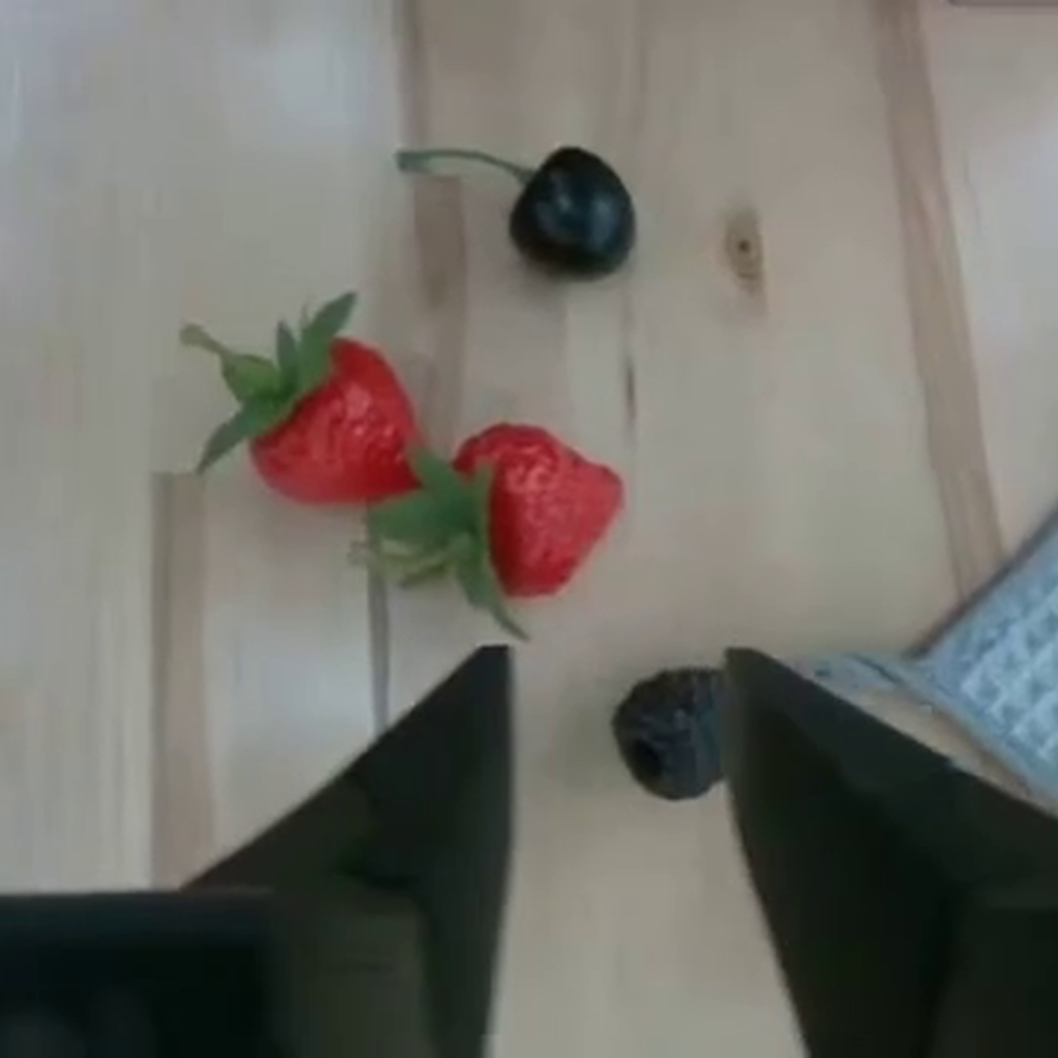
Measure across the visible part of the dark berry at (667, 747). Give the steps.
Real size ≈ 2.4 cm
Opposite edges: (667, 671), (667, 800)
Size in pixels = 800 − 671 = 129 px
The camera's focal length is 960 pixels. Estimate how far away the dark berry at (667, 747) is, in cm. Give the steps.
Distance from the camera = focal length × real size / size in pixels = 960 × 2.4 / 129 = 17.9 cm
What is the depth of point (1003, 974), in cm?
5.4
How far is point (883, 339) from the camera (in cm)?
20.6
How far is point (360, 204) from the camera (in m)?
0.21
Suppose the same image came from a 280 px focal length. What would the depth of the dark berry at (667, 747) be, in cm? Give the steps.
Distance from the camera = focal length × real size / size in pixels = 280 × 2.4 / 129 = 5.2 cm
